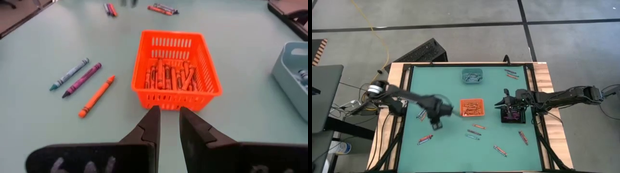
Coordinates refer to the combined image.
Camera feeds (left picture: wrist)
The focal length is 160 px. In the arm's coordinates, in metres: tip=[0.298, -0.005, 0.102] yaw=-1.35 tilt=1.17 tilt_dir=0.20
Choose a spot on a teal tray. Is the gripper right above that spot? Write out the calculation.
Teal tray: at (288, 72)
Spot straight below the gripper: (161, 168)
Offset right in the picture ≈ 0.210 m
Offset up in the picture ≈ 0.134 m
Picture right, in the arm's axes = (cos(yaw), sin(yaw)) = (cos(-1.35), sin(-1.35)) = (0.219, -0.976)
Picture up, in the arm's axes = (-sin(yaw), cos(yaw)) = (0.976, 0.219)
Move = offset right × picture right + offset up × picture up = 0.210 × (0.219, -0.976) + 0.134 × (0.976, 0.219) = (0.177, -0.176) m
Goal = tip + move = (0.298, -0.005) + (0.177, -0.176) = (0.475, -0.181) m
Distance to move = √(0.177² + (-0.176)²) = 0.250 m
Lined up (within 0.02 m)? 0.250 ≥ 0.02, so no
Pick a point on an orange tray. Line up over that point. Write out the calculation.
Orange tray: at (175, 35)
Spot straight below the gripper: (161, 168)
Offset right in the picture ≈ 0.026 m
Offset up in the picture ≈ 0.208 m
Picture right, in the arm's axes = (cos(yaw), sin(yaw)) = (cos(-1.35), sin(-1.35)) = (0.219, -0.976)
Picture up, in the arm's axes = (-sin(yaw), cos(yaw)) = (0.976, 0.219)
Move = offset right × picture right + offset up × picture up = 0.026 × (0.219, -0.976) + 0.208 × (0.976, 0.219) = (0.209, 0.020) m
Goal = tip + move = (0.298, -0.005) + (0.209, 0.020) = (0.507, 0.015) m
Distance to move = √(0.209² + 0.020²) = 0.210 m
Lined up to begin with (within 0.02 m)? 0.210 ≥ 0.02, so no
